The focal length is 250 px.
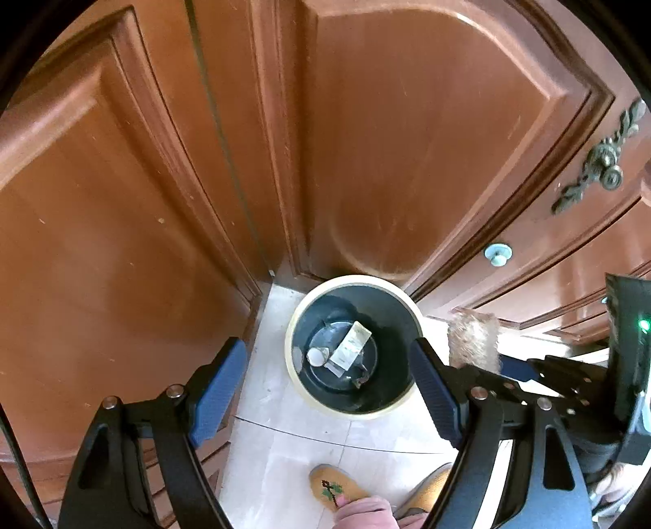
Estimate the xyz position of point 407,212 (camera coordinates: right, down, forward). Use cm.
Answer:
(9.2, -7.0, 26.0)

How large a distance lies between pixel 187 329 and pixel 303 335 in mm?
296

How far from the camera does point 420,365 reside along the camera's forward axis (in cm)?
10.0

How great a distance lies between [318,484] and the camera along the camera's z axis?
0.45 metres

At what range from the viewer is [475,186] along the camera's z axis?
0.631 feet

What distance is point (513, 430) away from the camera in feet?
0.18

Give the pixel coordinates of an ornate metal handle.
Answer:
[601,159]

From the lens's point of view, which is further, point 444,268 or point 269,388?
point 269,388

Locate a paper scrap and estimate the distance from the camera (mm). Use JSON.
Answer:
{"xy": [349, 346], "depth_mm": 584}

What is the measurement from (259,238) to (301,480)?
1.943ft

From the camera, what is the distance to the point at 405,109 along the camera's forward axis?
5.94 inches

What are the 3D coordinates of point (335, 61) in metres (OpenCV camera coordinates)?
(0.008, -0.151, 0.128)

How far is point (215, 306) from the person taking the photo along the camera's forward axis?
0.32 meters

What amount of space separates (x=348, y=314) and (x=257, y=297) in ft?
0.71

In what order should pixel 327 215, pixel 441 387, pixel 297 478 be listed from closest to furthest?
pixel 441 387 < pixel 327 215 < pixel 297 478

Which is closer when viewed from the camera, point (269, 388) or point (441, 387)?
point (441, 387)

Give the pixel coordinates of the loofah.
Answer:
(474, 339)

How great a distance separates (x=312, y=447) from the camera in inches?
20.49

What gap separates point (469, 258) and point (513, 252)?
0.06 metres

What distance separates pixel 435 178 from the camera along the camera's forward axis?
0.667 ft
